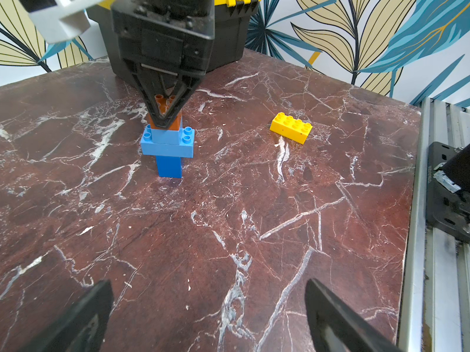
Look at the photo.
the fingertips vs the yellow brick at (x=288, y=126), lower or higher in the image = lower
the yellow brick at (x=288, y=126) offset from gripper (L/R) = 14.2 centimeters right
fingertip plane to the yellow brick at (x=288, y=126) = 28.1 centimeters
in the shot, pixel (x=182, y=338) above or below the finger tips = below
